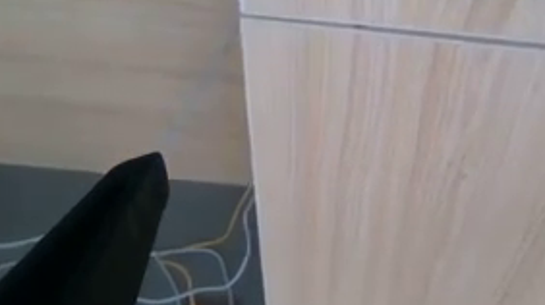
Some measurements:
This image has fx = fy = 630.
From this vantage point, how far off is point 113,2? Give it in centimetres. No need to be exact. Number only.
116
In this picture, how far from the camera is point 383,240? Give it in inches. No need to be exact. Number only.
29
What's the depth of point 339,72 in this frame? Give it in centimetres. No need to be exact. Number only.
58
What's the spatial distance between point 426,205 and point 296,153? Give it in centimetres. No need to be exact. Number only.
15
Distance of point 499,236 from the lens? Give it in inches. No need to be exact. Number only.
28
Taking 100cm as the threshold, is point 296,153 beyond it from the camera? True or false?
false
